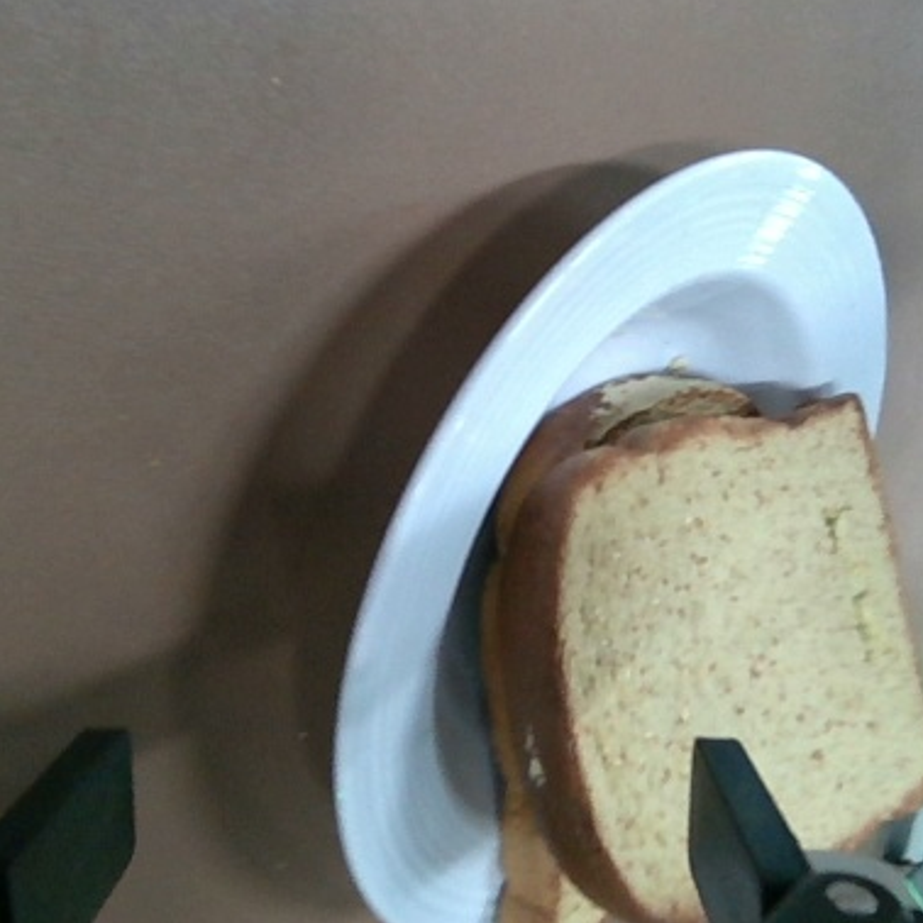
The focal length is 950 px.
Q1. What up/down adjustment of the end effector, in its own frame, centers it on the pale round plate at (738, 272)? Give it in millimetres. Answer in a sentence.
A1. The up/down move of the end effector in its own frame that lines it up with the pale round plate at (738, 272) is 95 millimetres up.

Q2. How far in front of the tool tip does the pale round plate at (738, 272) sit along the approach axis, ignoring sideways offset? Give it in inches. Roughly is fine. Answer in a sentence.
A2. The forward offset of the pale round plate at (738, 272) from the gripper's fingertips along the gripper's axis is 3 inches.

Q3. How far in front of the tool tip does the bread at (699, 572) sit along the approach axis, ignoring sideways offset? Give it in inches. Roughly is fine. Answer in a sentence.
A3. The forward offset of the bread at (699, 572) from the gripper's fingertips along the gripper's axis is 2 inches.

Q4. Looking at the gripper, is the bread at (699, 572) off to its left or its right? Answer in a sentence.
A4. Horizontally, the bread at (699, 572) is offset from the gripper to the right.

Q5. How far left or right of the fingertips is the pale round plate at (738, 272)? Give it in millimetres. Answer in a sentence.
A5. The left-right offset of the pale round plate at (738, 272) with respect to the end effector is 75 millimetres to the right.

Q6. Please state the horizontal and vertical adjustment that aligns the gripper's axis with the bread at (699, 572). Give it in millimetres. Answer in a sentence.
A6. In the tool frame, pointing the fingers straight at the bread at (699, 572) calls for a shift of 63 millimetres to the right and 25 millimetres up.

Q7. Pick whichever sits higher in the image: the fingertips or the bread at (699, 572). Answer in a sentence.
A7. The bread at (699, 572) is higher in the image.

